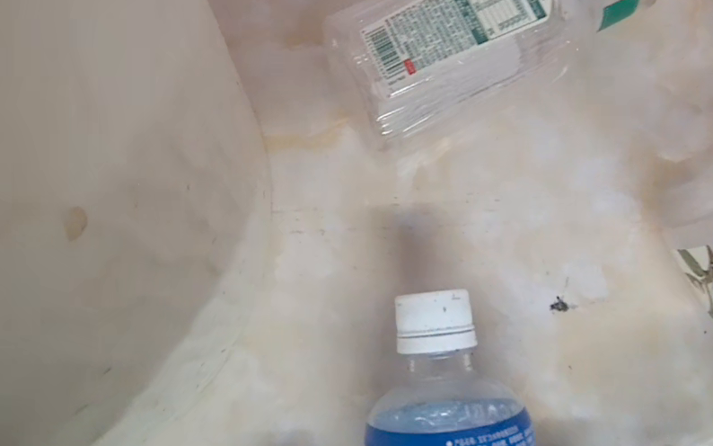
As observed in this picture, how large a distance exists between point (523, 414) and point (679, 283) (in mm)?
106

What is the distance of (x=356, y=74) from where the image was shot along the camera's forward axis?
0.773ft

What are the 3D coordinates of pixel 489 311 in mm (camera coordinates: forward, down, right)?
(276, 36, 61)

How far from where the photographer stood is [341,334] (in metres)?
0.278

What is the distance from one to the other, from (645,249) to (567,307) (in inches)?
1.75

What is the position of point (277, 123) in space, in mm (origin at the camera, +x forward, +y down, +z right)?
(290, -47, -38)

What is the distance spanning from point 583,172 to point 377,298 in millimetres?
112

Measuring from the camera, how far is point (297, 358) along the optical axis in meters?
0.278

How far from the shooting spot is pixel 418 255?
0.280 m

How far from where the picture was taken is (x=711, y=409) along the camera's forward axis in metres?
0.269

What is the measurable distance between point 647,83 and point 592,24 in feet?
0.173

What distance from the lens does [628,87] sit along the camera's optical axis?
286mm

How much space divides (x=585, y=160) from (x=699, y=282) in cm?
6.9

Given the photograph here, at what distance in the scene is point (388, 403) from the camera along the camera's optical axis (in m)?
0.232

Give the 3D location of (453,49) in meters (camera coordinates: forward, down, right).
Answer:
(0.230, -0.065, 0.039)

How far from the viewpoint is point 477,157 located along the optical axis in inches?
11.21

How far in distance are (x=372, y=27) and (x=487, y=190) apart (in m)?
0.095

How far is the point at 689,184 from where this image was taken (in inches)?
11.01
